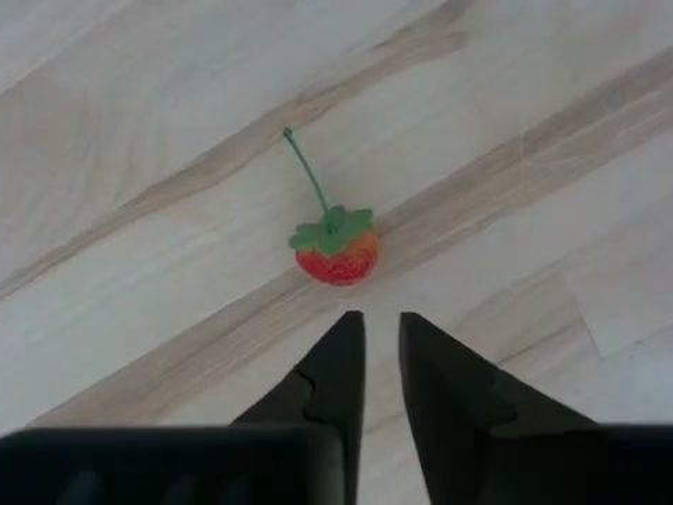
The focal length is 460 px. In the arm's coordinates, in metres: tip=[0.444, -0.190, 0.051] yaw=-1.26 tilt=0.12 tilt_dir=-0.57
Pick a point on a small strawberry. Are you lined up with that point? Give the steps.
Small strawberry: at (334, 243)
Where the gripper would land: (365, 285)
Gap right in the picture ≈ -0.010 m
Gap up in the picture ≈ 0.015 m
Picture right, in the arm's axes = (cos(yaw), sin(yaw)) = (cos(-1.26), sin(-1.26)) = (0.306, -0.952)
Picture up, in the arm's axes = (-sin(yaw), cos(yaw)) = (0.952, 0.306)
Move = gap right × picture right + gap up × picture up = -0.010 × (0.306, -0.952) + 0.015 × (0.952, 0.306) = (0.011, 0.014) m
Target = tip + move = (0.444, -0.190) + (0.011, 0.014) = (0.455, -0.176) m
Length of the move = √(0.011² + 0.014²) = 0.018 m
Lined up (within 0.02 m)? 0.018 < 0.02, so yes
